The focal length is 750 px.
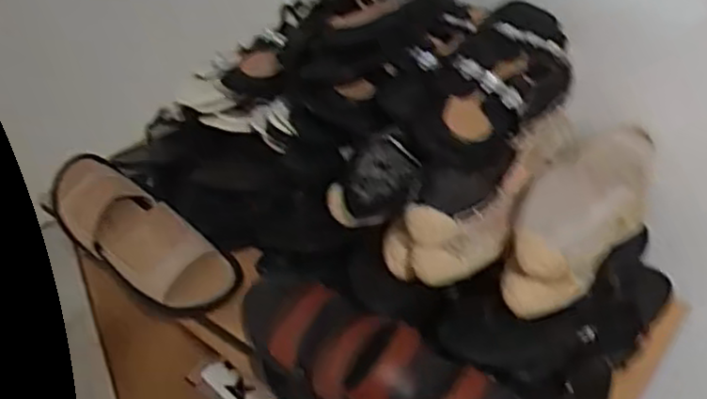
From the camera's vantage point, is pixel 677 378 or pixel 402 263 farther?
pixel 677 378

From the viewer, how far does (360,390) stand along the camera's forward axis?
701 mm

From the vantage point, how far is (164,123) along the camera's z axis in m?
1.061

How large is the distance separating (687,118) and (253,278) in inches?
21.84

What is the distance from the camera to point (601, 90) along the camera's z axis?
34.44 inches

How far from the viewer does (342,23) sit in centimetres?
80.3

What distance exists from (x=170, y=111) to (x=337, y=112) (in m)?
0.359

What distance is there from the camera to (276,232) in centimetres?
90.2

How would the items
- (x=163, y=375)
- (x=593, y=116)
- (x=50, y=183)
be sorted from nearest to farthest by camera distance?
(x=593, y=116) → (x=50, y=183) → (x=163, y=375)

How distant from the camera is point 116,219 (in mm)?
932

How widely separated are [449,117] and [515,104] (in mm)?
71

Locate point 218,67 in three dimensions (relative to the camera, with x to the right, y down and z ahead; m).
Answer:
(-0.176, -0.173, 0.976)

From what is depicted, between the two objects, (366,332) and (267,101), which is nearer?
(366,332)

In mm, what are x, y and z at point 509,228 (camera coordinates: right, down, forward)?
(159, 29, 762)

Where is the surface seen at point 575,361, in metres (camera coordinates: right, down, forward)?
(0.235, 0.171, 0.790)

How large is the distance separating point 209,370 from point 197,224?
499 millimetres

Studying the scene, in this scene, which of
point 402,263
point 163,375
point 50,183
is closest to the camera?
point 402,263

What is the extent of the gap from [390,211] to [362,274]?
0.101 meters

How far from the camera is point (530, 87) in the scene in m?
0.798

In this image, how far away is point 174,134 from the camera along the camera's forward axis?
3.375 ft

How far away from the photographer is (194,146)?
997 millimetres

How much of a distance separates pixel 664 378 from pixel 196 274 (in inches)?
27.01

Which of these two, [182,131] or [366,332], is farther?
[182,131]
